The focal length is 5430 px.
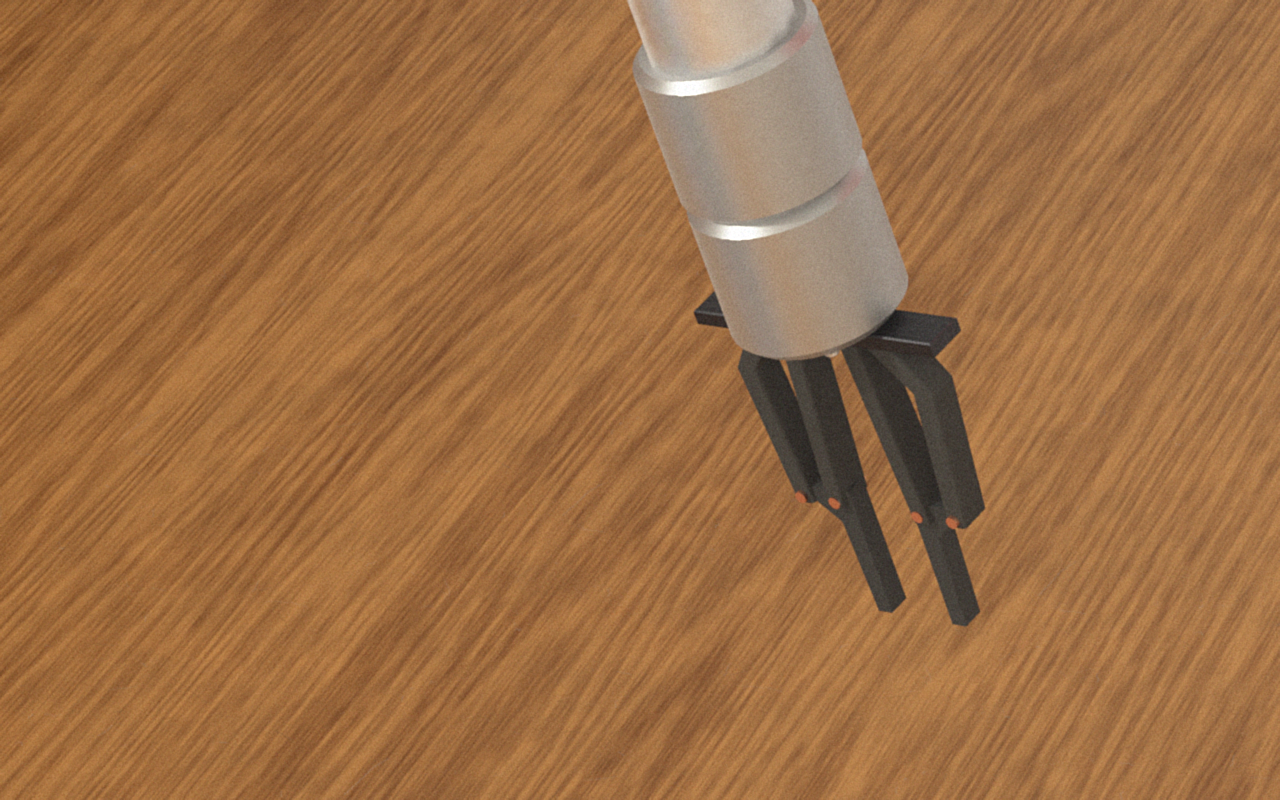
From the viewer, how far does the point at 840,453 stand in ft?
6.064

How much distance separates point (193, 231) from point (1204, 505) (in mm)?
792

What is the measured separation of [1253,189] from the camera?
3.713 m

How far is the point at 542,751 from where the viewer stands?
10.493 ft

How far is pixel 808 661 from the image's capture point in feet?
10.693

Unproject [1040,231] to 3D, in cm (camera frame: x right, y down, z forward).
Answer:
(27.2, -11.4, 368.5)

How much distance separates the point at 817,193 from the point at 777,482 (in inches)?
66.29

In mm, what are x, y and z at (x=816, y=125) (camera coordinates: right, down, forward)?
(57, -88, 1748)

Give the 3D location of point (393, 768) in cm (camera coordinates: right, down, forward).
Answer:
(-14.5, 21.7, 319.4)

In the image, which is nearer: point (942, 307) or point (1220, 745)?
point (1220, 745)

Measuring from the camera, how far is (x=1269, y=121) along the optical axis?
3.795 m

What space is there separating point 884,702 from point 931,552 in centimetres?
137.8

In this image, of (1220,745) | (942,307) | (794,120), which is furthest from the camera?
(942,307)

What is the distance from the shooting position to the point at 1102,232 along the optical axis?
3.678m

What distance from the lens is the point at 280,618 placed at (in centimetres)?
334.2

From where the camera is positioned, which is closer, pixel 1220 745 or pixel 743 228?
pixel 743 228

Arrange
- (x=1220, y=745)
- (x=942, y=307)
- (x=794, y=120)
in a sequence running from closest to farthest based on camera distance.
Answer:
1. (x=794, y=120)
2. (x=1220, y=745)
3. (x=942, y=307)

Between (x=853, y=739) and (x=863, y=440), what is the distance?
13.15 inches

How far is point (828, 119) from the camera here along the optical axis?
1.752 meters

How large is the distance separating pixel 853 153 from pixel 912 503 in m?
0.134

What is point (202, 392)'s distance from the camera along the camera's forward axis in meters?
3.583

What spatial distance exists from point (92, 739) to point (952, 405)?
1.519m
